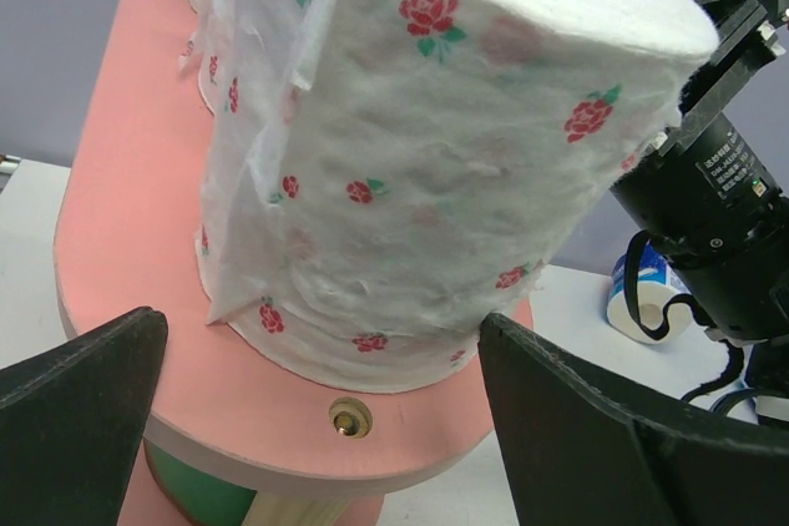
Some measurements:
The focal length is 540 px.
tool tip to the roll near (489, 70) ... 8.4 cm
